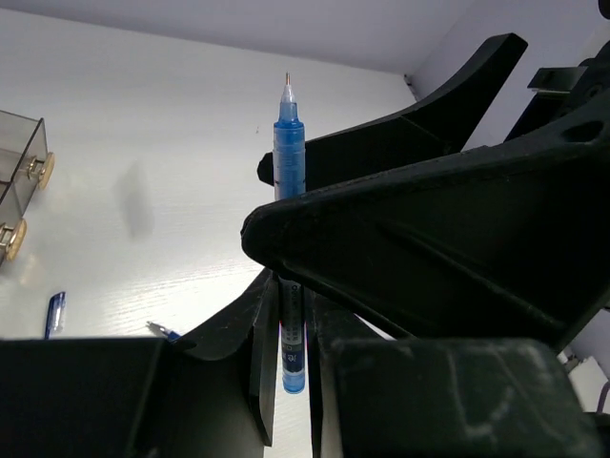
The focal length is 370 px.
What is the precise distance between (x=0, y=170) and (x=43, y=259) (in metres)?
0.092

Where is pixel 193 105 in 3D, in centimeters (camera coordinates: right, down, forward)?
(-17.0, -19.1, 55.1)

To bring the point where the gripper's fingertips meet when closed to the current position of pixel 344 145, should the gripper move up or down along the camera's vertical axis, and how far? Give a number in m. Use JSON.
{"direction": "up", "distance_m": 0.055}

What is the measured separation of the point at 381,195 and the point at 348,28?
2.539 feet

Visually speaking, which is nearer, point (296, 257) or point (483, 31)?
point (296, 257)

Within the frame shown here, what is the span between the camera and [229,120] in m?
0.570

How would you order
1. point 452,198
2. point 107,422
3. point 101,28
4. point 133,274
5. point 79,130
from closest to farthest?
point 107,422 → point 452,198 → point 133,274 → point 79,130 → point 101,28

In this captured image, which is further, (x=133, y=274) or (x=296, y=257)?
(x=133, y=274)

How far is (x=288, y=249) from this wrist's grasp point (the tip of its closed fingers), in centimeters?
5.9

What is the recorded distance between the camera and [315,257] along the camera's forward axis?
92 mm

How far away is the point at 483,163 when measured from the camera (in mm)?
81

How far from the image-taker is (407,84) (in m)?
0.932

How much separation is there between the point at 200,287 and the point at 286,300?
31.5cm

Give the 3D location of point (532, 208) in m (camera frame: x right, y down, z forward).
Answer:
(0.052, -0.006, 0.086)

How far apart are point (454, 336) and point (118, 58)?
1.968ft

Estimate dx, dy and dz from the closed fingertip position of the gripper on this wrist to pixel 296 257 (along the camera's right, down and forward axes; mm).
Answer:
(3, -11, -57)

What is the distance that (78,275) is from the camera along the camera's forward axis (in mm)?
370

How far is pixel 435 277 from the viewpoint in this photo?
0.304 feet

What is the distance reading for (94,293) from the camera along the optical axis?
1.211ft

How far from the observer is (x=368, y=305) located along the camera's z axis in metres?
0.096

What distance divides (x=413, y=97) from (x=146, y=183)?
671mm

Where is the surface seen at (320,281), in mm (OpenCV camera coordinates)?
(3, 12, 94)

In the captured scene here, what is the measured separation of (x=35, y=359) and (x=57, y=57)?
59.5 centimetres

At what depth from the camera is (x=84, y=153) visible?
0.436 metres

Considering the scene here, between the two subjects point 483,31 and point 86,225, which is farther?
point 483,31

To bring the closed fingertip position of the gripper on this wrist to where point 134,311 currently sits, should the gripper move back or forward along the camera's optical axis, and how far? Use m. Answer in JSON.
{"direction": "forward", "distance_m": 0.229}

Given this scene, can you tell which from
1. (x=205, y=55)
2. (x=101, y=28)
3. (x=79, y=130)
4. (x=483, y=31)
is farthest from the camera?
(x=483, y=31)
